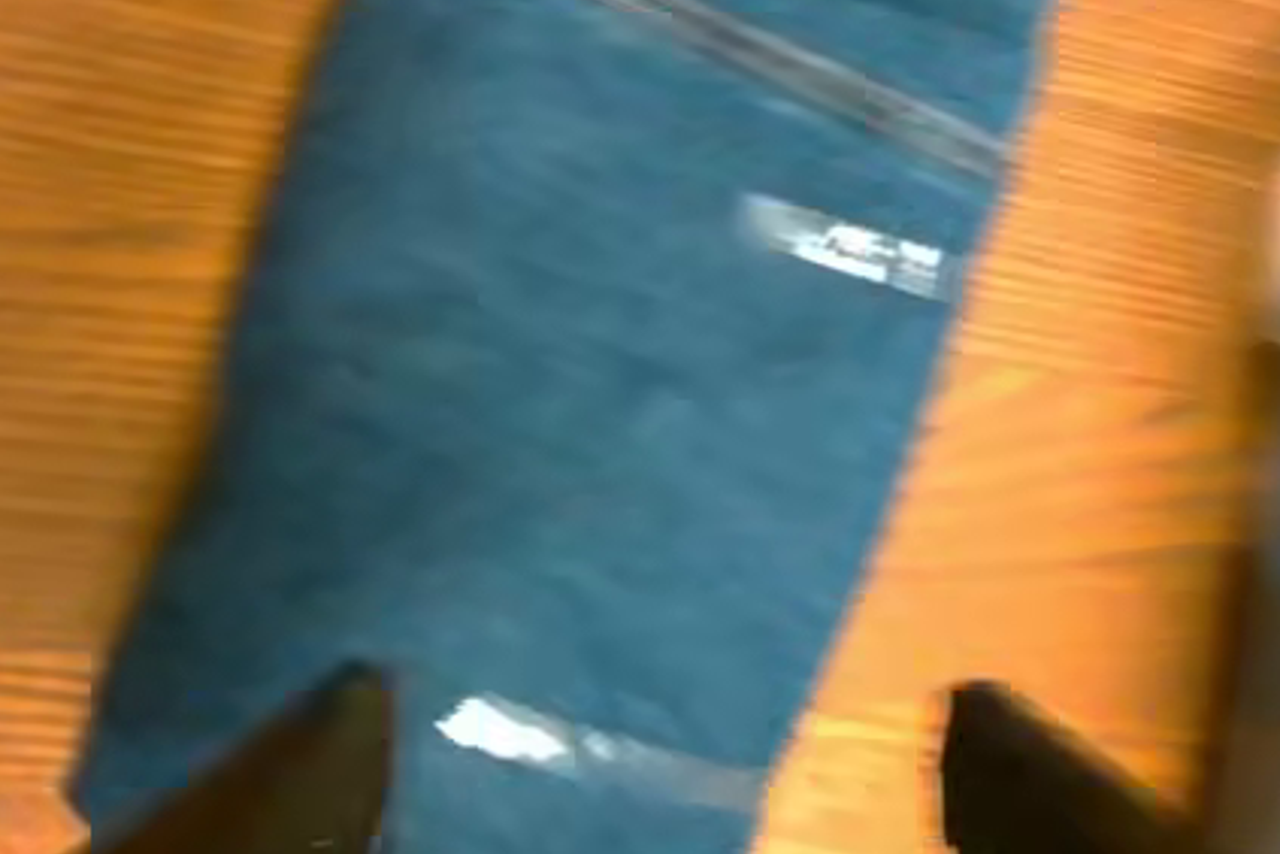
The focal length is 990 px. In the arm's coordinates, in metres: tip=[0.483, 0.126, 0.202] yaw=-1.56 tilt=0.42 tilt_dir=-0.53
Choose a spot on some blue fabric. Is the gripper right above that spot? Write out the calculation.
Blue fabric: at (573, 404)
Spot straight below the gripper: (524, 427)
Error right in the image ≈ 0.014 m
Error up in the image ≈ 0.006 m
Image right, in the arm's axes = (cos(yaw), sin(yaw)) = (cos(-1.56), sin(-1.56)) = (0.011, -1.000)
Image up, in the arm's axes = (-sin(yaw), cos(yaw)) = (1.000, 0.011)
Move = error right × image right + error up × image up = 0.014 × (0.011, -1.000) + 0.006 × (1.000, 0.011) = (0.006, -0.014) m
New position = tip + move = (0.483, 0.126) + (0.006, -0.014) = (0.489, 0.112) m
Distance to move = √(0.006² + (-0.014)²) = 0.015 m
Lined up (within 0.02 m)? 0.015 < 0.02, so yes
